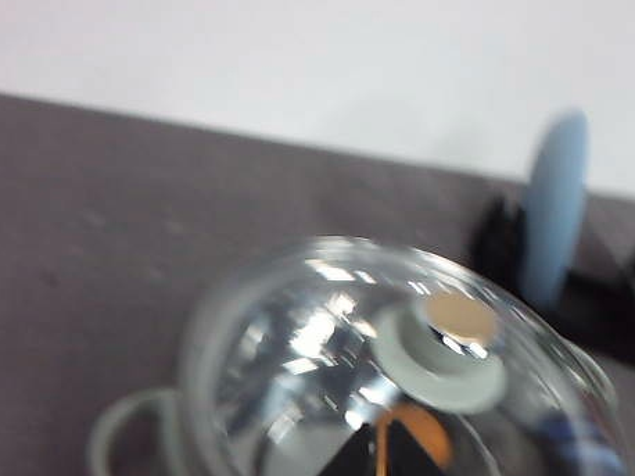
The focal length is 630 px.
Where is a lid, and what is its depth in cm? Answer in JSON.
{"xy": [330, 333], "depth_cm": 42.3}
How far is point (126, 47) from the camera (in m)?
0.662
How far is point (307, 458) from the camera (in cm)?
40.9
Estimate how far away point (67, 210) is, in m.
0.565
